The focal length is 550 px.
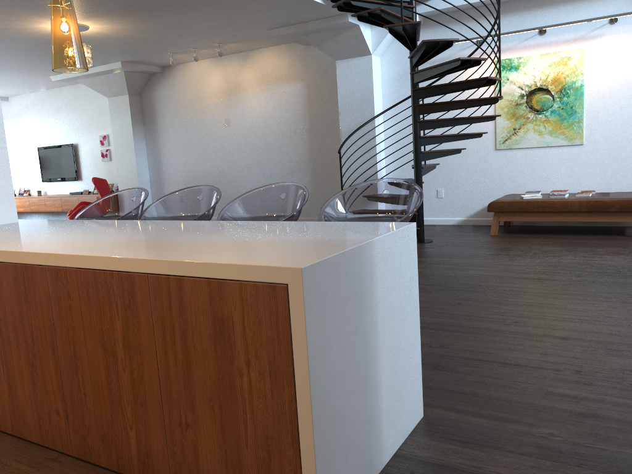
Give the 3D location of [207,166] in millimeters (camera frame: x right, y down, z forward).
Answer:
(-2042, -1332, 10318)

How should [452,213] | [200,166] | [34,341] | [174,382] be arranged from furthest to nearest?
[200,166] → [452,213] → [34,341] → [174,382]

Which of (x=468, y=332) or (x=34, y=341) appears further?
(x=468, y=332)

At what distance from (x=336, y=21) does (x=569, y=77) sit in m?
3.14

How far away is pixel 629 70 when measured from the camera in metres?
6.68

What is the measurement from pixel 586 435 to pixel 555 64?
6.10m

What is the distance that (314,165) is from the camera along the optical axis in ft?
30.0

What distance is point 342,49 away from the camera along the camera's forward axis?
8085mm

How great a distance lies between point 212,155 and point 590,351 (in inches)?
326

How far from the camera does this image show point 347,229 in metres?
2.18

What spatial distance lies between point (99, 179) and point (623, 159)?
27.7ft

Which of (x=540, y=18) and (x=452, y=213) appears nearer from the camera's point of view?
(x=540, y=18)

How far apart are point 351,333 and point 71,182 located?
1216cm

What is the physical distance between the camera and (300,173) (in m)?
9.30

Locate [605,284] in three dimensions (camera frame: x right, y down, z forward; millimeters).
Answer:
(2284, 377, 4313)

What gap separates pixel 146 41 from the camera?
8194mm

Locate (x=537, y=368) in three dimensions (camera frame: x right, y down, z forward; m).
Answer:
(1.15, 0.68, 2.83)

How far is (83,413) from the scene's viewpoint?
2.15m

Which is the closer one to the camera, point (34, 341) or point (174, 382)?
point (174, 382)

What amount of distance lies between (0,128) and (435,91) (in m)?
4.56

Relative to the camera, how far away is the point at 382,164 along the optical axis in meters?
8.40

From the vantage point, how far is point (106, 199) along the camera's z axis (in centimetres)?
386

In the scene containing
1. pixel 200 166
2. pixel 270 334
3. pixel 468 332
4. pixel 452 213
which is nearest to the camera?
pixel 270 334
